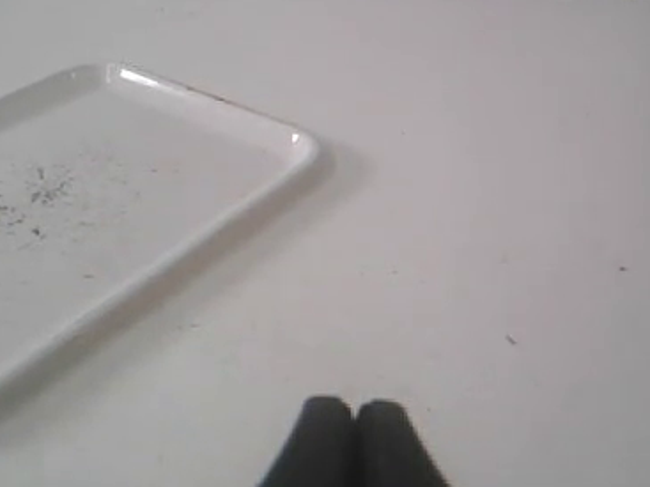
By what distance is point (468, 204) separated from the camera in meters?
0.451

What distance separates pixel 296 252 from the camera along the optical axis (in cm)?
41.6

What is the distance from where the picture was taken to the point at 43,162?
478mm

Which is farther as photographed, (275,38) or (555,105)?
(275,38)

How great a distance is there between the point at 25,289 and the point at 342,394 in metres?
0.152

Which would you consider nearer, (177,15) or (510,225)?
(510,225)

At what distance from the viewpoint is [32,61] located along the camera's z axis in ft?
1.910

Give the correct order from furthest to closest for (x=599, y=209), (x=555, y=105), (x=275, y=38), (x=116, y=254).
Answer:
(x=275, y=38)
(x=555, y=105)
(x=599, y=209)
(x=116, y=254)

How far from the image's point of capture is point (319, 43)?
61.1 centimetres

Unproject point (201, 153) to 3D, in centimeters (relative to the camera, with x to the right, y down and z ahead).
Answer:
(-6.9, -5.0, 48.6)

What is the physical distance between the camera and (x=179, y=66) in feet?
1.894

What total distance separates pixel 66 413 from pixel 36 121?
23.5 cm

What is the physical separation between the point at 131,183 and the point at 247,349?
0.465 feet

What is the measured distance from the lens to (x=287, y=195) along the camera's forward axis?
1.492 ft

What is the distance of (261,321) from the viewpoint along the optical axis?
37.7 centimetres

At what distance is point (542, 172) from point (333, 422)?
391 mm

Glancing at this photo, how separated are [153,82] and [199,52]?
0.068 m

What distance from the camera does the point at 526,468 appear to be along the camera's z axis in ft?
1.032

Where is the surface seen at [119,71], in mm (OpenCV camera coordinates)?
(-129, -108, 553)

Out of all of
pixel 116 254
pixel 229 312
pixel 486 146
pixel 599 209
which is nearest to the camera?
pixel 229 312

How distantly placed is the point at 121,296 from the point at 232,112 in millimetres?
166

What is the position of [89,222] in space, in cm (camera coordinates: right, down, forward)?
(-11.5, -1.0, 43.3)

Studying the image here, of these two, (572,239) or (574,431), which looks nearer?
(574,431)
